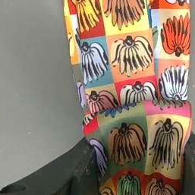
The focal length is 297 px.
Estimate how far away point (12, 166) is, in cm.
15.5
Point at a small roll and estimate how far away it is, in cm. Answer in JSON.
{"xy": [140, 166], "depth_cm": 11.5}
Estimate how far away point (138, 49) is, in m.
0.131
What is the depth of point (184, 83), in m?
0.140
